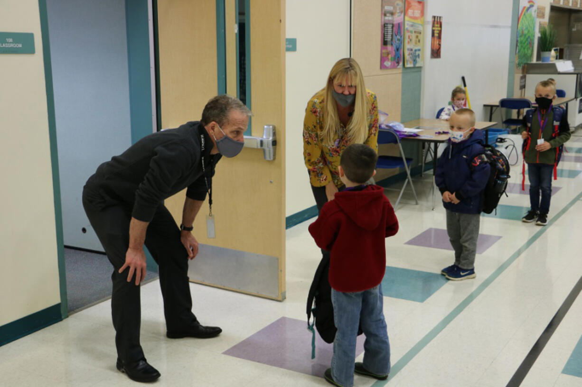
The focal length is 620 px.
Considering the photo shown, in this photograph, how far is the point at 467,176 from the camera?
4281 mm

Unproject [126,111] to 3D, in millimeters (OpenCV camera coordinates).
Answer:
(-1222, -613, 4641)

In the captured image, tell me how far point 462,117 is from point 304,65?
2.04m

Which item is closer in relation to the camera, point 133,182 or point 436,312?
point 133,182

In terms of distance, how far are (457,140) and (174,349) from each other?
2.33 m

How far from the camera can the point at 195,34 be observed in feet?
13.5

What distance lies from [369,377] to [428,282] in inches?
59.8

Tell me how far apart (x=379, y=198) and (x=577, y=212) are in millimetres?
4421

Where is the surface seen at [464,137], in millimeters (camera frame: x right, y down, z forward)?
(1193, -386, 4273)

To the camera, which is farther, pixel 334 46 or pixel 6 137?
pixel 334 46

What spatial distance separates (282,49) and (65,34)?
2081 millimetres

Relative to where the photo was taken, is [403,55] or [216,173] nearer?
[216,173]

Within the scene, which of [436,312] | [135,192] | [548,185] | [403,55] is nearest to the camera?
[135,192]

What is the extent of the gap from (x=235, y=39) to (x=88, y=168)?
5.98 ft

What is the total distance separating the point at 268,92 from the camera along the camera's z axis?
3855mm

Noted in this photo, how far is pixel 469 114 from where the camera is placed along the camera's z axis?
430 cm

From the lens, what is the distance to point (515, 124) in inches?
381

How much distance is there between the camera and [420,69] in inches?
320

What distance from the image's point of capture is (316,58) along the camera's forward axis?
238 inches

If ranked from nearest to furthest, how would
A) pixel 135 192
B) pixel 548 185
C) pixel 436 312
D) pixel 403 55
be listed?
pixel 135 192 < pixel 436 312 < pixel 548 185 < pixel 403 55

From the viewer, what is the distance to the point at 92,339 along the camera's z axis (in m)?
3.55

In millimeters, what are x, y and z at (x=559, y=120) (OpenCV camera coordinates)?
(2470, -669, 5723)

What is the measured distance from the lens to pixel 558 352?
3.34 metres
